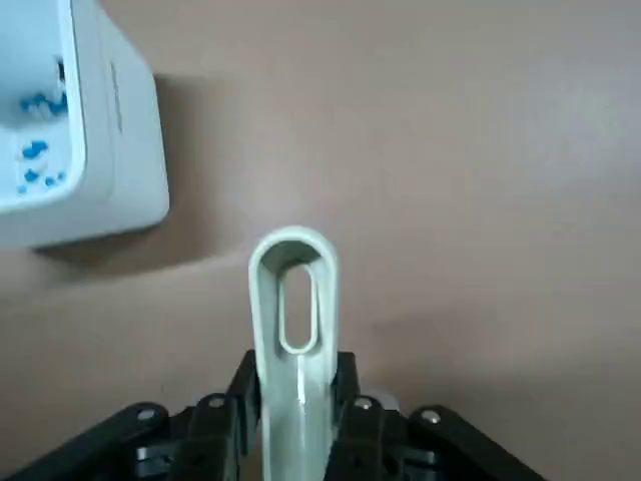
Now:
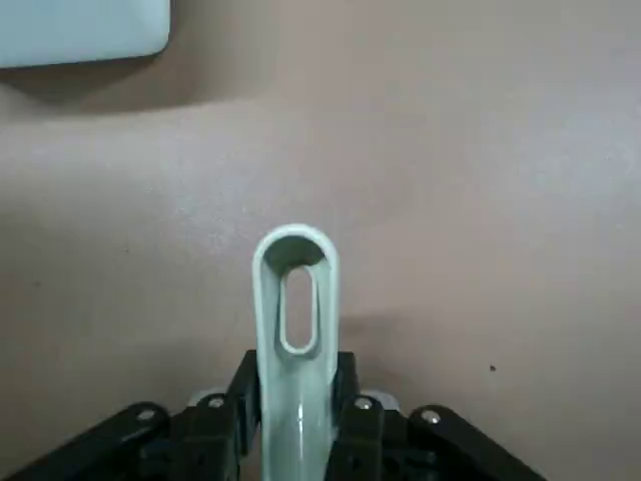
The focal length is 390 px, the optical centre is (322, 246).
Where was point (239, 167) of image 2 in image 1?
[240, 315]
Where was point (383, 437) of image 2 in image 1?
on the gripper
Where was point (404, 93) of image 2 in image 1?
[367, 239]
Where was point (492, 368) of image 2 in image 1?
hidden
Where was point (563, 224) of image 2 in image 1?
[501, 342]
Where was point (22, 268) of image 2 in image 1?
[84, 409]
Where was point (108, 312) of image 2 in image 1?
hidden
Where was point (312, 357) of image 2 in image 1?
moved
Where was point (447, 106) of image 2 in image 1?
[403, 248]
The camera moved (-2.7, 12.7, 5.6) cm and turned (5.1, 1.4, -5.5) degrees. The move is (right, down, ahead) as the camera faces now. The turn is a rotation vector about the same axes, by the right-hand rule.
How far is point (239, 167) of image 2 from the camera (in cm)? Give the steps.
In image 1: (240, 315)
Lens distortion: small
Without the rotation = (240, 315) rotated by (-5.1, -1.4, 5.5) degrees = (220, 343)
Parallax in y = 343 - 167 = 176 px
Pixels from centre = 343 - 246 = 97 px
Depth = (focal length * move down - pixels from centre * move ahead) / parallax = (390 * 12.7 - 97 * 5.6) / 176 = (4953 - 543.2) / 176 = 4409.8 / 176 = 25.1 cm
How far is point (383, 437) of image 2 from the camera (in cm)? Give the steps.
In image 1: it moves with the camera, so can't triangulate
Depth by eye: about 9.5 cm
